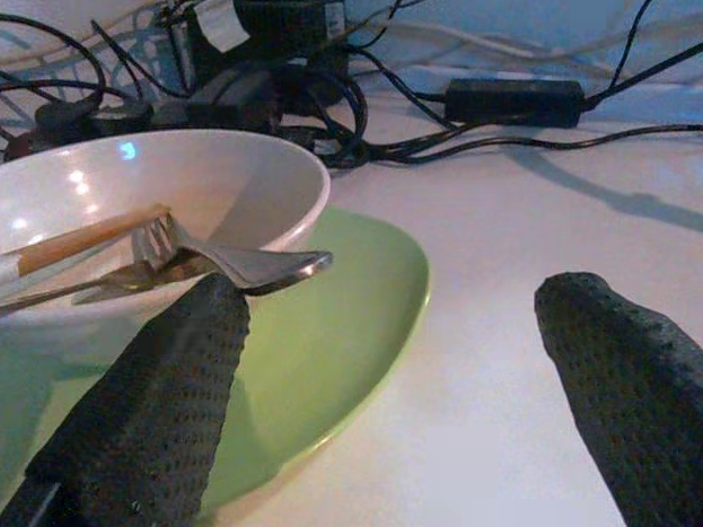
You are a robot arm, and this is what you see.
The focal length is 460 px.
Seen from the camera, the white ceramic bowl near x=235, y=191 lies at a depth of 23.8 cm.
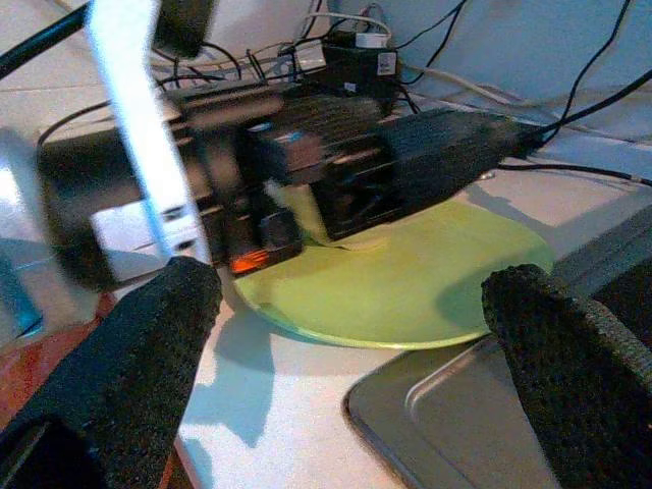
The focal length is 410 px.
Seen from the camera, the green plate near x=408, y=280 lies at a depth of 27.9 cm.
